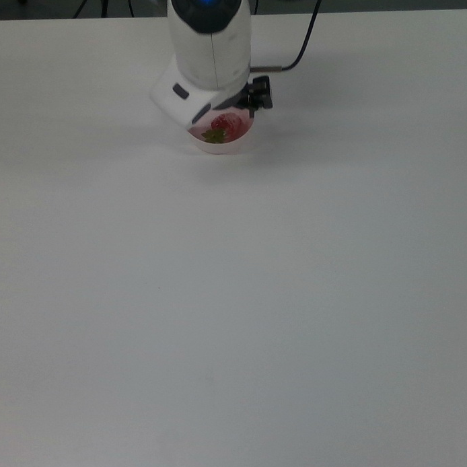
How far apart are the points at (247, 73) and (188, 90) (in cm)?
7.6
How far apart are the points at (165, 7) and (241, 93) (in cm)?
16.7
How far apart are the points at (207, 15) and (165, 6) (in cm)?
10.1
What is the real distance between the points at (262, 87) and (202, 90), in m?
0.136
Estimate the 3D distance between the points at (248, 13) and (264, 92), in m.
0.215
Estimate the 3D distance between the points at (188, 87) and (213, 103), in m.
0.038
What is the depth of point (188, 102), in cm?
70.5
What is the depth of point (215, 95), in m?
0.703
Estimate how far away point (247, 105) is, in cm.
84.5
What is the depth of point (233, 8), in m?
0.572
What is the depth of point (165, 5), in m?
0.646
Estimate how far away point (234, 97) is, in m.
0.768
